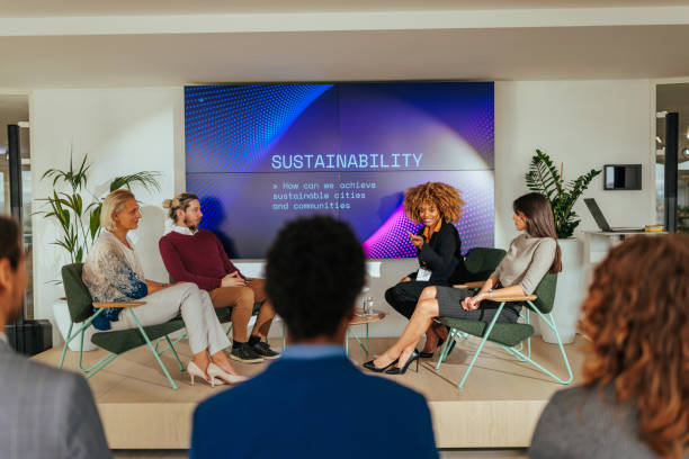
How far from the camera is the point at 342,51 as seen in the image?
4.64 metres

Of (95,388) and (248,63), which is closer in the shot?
(95,388)

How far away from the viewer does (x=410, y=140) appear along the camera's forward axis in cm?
550

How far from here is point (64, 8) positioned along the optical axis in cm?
405

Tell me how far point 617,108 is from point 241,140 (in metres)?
3.86

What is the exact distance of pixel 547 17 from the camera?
4.17 metres

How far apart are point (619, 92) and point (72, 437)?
5928mm

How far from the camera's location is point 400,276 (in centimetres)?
561

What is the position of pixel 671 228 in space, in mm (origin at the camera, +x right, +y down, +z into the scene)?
(3451, -6, 5766)

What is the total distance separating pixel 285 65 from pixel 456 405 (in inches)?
130

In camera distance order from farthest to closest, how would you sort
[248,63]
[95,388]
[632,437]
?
1. [248,63]
2. [95,388]
3. [632,437]

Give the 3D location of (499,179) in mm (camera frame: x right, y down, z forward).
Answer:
(1598, -517, 5641)

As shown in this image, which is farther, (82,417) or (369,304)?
(369,304)

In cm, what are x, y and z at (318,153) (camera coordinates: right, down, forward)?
(-27, -77, 551)

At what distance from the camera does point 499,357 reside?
4.54 m

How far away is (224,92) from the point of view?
547 centimetres

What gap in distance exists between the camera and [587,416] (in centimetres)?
104

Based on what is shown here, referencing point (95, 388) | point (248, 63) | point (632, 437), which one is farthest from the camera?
point (248, 63)

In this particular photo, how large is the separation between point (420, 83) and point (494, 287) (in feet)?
7.52

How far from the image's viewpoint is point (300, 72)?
17.1 feet

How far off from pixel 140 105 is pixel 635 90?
16.8 ft

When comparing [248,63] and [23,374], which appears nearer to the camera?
[23,374]

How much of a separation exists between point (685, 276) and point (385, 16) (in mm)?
3627
